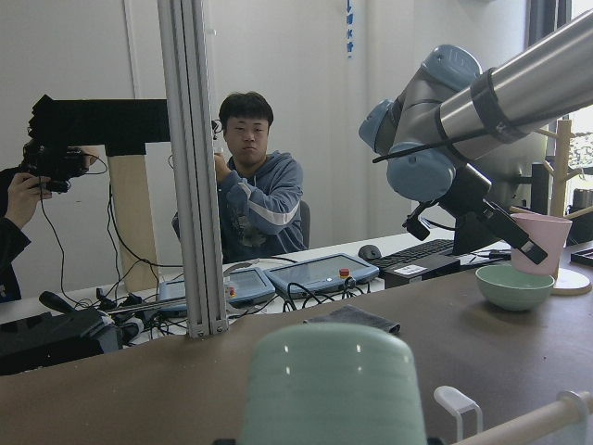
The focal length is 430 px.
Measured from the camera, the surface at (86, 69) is two hundred twenty-four centimetres away.
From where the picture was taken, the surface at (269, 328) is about seventy-six centimetres away.
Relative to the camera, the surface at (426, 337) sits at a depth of seventy-one centimetres.
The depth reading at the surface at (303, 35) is two hundred sixty-four centimetres.
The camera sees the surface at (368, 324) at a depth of seventy-four centimetres.
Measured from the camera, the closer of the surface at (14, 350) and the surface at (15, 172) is the surface at (14, 350).
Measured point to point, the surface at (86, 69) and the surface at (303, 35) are one hundred twenty-six centimetres apart.
